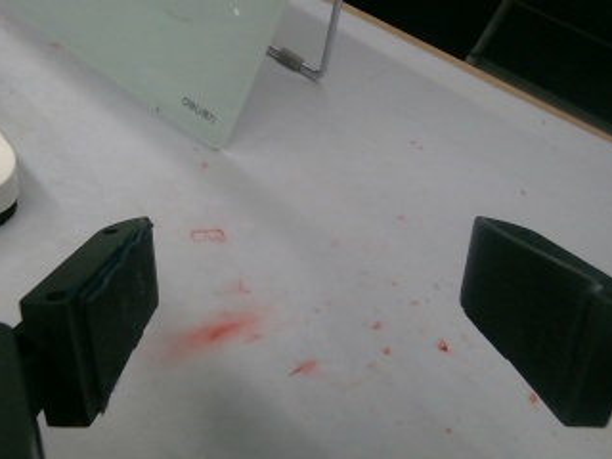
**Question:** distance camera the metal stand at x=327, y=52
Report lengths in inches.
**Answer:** roughly 10.8 inches

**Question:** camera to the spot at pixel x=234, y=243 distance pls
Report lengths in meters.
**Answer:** roughly 0.171 meters

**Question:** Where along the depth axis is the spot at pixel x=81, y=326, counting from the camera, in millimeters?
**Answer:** roughly 63 millimeters

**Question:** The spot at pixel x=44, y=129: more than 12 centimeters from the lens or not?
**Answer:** yep

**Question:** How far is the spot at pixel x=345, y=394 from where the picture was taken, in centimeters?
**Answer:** roughly 14.0 centimeters

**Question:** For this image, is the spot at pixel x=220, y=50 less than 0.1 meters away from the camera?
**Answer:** nope

